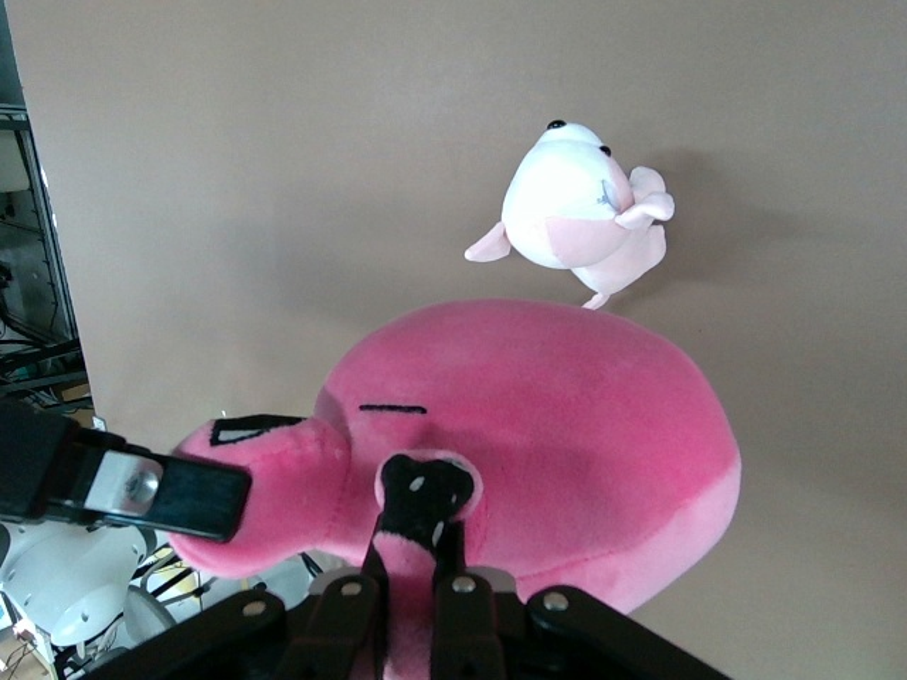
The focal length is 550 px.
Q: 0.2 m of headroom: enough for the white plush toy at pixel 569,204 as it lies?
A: yes
